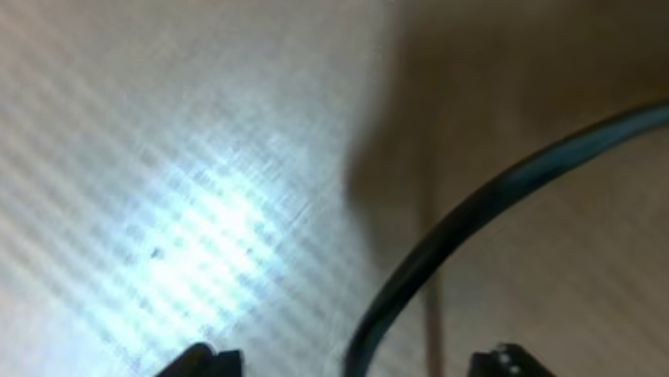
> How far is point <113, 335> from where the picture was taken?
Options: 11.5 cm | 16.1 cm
16.1 cm
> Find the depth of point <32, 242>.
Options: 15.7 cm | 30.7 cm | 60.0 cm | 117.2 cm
15.7 cm
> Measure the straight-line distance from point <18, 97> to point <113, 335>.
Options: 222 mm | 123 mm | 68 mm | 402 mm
68 mm
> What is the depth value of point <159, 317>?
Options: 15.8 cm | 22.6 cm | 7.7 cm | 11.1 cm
15.8 cm
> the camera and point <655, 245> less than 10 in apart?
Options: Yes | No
Yes
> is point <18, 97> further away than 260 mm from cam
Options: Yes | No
No
